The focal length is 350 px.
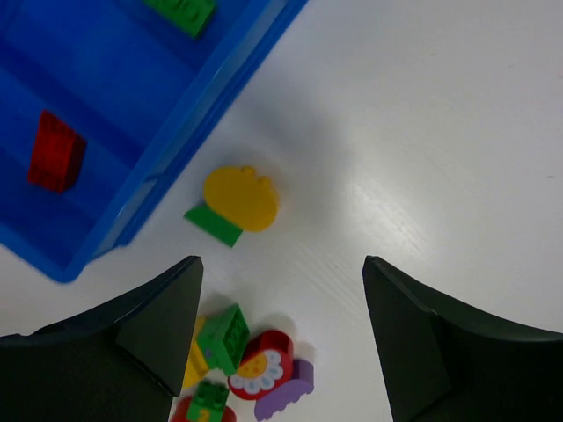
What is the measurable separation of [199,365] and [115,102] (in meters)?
0.233

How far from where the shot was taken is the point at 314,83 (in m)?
0.284

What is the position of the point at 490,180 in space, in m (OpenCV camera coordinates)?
(0.171, -0.029, 0.291)

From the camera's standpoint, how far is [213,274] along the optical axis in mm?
321

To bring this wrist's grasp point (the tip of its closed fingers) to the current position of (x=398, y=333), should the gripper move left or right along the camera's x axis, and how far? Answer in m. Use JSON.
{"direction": "right", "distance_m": 0.037}

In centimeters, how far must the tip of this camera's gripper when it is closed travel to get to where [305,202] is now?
15.9

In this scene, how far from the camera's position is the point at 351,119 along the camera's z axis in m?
0.288

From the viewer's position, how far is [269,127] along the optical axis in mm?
293

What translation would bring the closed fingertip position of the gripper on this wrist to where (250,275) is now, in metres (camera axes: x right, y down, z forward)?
(-0.032, 0.034, 0.171)

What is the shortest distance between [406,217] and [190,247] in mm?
195

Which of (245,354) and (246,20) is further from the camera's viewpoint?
(245,354)

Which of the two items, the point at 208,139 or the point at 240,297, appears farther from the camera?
the point at 240,297

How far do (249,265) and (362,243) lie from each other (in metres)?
0.104

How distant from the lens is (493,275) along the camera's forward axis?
0.306 m

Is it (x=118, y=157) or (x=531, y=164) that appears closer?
(x=118, y=157)

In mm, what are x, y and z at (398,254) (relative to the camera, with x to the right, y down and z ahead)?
(98, 35, 307)

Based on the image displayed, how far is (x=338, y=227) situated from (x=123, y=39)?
0.240 m

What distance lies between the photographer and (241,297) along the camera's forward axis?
0.324 m

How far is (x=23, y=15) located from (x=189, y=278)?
30.3cm

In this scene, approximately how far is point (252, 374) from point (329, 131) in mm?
221

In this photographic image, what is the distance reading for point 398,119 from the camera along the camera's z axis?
11.25 inches

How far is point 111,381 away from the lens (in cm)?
7.3

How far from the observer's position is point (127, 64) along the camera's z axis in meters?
0.287

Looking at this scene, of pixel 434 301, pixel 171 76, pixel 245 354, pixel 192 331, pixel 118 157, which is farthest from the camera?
pixel 245 354

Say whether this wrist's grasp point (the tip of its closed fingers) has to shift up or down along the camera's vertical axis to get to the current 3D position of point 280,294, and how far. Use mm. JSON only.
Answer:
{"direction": "down", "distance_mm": 52}

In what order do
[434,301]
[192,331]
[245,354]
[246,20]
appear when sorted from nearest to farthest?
[434,301] → [192,331] → [246,20] → [245,354]

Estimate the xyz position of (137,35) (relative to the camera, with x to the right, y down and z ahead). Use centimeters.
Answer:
(-12.4, -14.8, 28.1)
